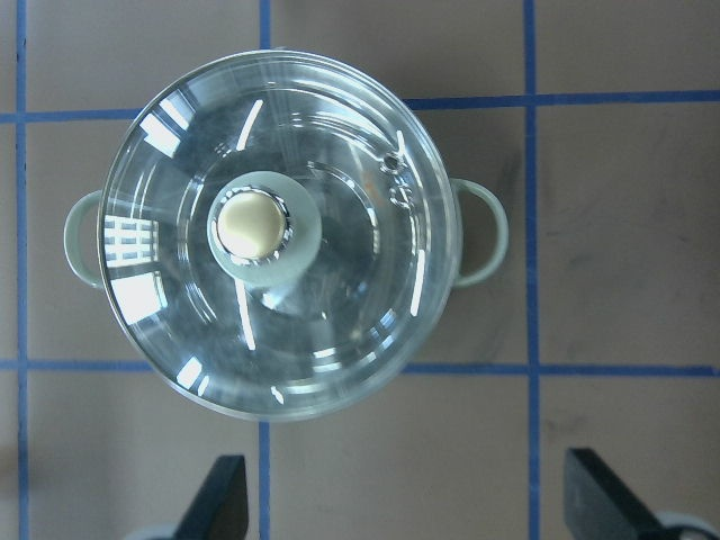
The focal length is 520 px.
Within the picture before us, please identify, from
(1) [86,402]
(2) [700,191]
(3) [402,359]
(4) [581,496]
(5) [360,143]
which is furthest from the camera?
(1) [86,402]

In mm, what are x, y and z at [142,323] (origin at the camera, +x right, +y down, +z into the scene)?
(-155, 39, 359)

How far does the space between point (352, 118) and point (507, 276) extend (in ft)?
0.650

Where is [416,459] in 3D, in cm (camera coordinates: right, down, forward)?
(4.5, 17.4, 47.0)

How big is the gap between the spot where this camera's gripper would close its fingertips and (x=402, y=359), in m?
0.179

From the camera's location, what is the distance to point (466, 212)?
465 millimetres

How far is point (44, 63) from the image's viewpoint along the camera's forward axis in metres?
0.500

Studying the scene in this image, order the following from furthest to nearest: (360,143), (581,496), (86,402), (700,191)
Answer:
(86,402) > (700,191) > (360,143) > (581,496)

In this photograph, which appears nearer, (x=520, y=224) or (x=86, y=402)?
(x=520, y=224)

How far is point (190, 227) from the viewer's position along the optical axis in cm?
40.7

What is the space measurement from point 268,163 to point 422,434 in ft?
0.900

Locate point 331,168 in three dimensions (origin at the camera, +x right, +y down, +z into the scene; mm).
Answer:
(-29, -81, 428)

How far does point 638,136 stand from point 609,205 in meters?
0.065

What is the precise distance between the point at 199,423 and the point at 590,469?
426 mm

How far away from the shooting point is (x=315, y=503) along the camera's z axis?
0.477 meters

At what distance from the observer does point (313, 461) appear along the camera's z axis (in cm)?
47.8

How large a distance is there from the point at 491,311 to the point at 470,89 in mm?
199

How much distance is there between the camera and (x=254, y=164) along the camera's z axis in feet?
1.409

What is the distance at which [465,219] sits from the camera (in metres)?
0.466

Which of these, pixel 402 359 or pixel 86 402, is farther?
pixel 86 402

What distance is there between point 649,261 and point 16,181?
1.952 ft

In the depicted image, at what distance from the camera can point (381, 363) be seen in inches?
13.45

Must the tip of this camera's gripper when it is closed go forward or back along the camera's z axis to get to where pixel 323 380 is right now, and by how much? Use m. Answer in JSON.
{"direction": "forward", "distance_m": 0.195}

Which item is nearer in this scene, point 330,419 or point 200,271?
point 200,271

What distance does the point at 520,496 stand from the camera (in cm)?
46.1

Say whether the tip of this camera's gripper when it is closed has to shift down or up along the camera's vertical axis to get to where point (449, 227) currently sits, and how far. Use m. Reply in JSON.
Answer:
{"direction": "up", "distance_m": 0.085}

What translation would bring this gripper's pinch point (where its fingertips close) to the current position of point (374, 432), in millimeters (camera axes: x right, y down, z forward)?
(-4, 91, 313)
